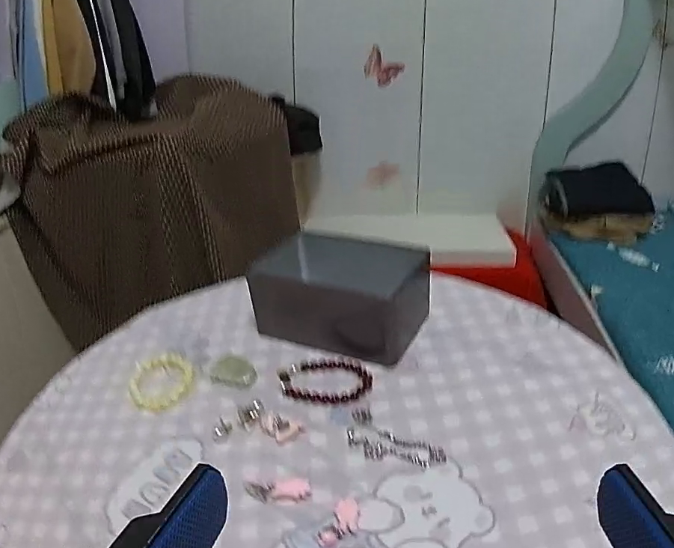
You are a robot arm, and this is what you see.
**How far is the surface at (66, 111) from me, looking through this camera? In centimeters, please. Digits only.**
93.8

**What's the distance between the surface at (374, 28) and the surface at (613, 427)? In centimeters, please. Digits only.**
131.3

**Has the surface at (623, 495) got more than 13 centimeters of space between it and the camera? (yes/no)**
No.

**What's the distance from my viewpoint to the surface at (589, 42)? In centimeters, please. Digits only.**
117.0

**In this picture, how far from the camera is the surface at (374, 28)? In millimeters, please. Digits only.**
1267

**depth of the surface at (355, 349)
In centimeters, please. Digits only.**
38.1

